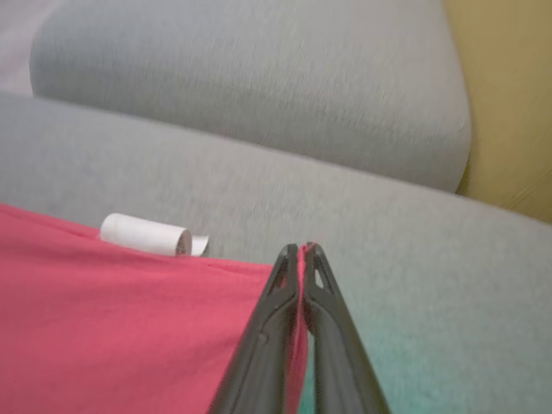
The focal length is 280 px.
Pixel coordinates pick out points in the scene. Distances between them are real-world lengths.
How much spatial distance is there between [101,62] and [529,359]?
1.403ft

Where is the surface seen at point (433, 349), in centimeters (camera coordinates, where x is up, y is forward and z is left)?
(-6.2, 11.3, -6.9)

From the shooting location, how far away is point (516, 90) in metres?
0.30

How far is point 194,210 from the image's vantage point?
151mm

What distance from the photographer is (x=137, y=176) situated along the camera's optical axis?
0.533 ft

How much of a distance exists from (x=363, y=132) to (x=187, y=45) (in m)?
0.20

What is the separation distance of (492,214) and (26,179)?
28.3 centimetres

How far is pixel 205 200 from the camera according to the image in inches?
6.12

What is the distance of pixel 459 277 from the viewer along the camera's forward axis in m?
0.14

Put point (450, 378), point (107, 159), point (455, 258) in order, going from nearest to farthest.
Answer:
point (450, 378)
point (455, 258)
point (107, 159)

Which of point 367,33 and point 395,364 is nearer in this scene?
point 395,364

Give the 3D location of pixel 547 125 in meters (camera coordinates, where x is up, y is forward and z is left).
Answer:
(0.083, 0.260, -0.269)

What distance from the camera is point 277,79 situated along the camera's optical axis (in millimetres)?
296

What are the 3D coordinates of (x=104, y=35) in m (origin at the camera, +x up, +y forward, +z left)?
(0.179, 0.318, 0.180)

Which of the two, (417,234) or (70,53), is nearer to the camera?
(417,234)

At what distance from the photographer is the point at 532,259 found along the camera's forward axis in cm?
15.9

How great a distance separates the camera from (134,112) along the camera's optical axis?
333 millimetres

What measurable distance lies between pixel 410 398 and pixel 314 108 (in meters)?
0.26

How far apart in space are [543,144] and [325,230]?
276 mm

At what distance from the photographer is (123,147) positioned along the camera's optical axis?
179 mm

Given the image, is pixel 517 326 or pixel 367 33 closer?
pixel 517 326

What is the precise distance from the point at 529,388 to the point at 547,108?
0.28 m

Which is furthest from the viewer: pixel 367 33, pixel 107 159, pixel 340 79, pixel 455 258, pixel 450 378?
pixel 367 33
